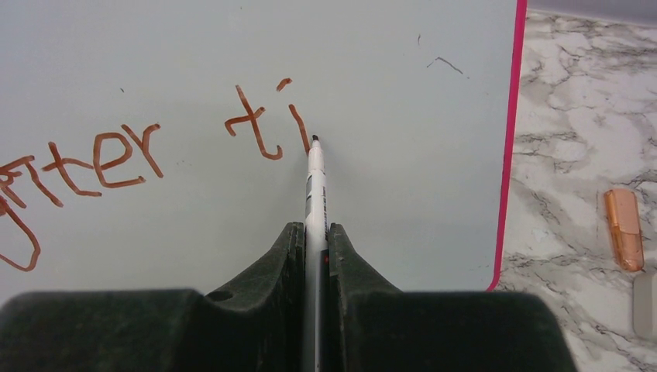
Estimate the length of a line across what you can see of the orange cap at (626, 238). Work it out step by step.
Real size ≈ 8.6 cm
Edges: (618, 188), (632, 271)
Size in pixels = sqrt((632 - 618)^2 + (271 - 188)^2) = 84 px
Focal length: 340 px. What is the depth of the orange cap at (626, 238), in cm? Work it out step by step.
Distance = focal length * real size / size in pixels = 340 * 8.6 / 84 = 34.8 cm
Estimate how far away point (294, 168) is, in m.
0.201
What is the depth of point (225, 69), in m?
0.168
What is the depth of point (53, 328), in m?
0.031
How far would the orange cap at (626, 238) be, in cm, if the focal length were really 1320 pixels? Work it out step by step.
Distance = focal length * real size / size in pixels = 1320 * 8.6 / 84 = 135.1 cm
